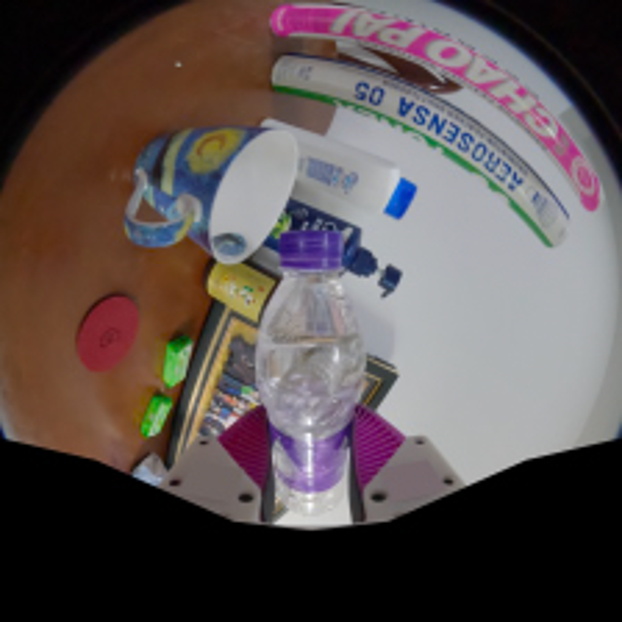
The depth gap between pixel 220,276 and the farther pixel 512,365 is 12.6 centimeters.
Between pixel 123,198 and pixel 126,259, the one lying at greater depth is pixel 126,259.
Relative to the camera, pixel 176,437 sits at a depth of 41.5 centimeters.
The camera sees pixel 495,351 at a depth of 43.1 centimeters.
